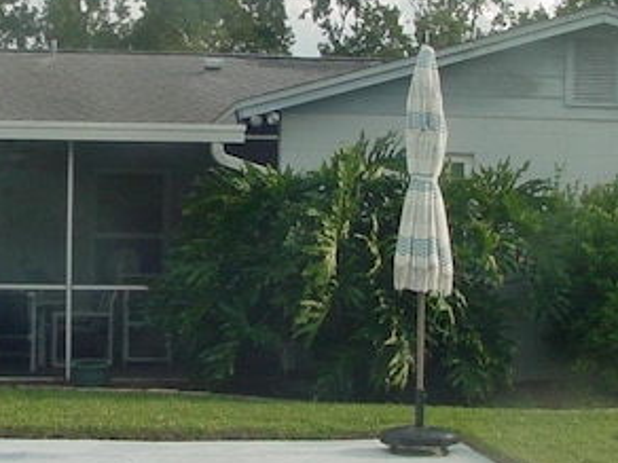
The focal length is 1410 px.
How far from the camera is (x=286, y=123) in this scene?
14.6 m

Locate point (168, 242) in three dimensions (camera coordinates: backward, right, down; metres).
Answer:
(-17.31, -1.73, 0.13)

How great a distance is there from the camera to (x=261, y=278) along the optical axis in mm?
13363

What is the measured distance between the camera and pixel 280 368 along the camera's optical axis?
1444 centimetres

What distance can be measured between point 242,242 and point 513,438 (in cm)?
399

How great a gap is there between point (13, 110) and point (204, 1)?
25781mm

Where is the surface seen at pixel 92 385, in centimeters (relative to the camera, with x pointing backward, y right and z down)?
(-1408, -216, 154)

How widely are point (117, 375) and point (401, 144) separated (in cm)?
384

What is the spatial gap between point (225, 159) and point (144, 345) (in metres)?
3.22

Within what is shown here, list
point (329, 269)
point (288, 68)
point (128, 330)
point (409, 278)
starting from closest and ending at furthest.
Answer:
1. point (409, 278)
2. point (329, 269)
3. point (128, 330)
4. point (288, 68)

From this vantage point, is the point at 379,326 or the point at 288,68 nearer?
the point at 379,326

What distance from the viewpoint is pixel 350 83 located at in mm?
14277

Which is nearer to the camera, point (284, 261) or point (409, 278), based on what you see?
point (409, 278)

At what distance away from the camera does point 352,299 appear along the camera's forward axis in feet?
42.4

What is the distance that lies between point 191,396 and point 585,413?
11.8ft

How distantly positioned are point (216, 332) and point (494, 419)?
3.07m

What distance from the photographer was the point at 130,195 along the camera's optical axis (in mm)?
17460

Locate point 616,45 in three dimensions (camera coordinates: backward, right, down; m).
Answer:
(-14.97, 3.28, -1.98)

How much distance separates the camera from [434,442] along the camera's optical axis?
402 inches

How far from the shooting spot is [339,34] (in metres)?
41.8

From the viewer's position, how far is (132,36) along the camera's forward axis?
4036 cm

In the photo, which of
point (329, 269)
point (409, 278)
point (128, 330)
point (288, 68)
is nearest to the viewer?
point (409, 278)
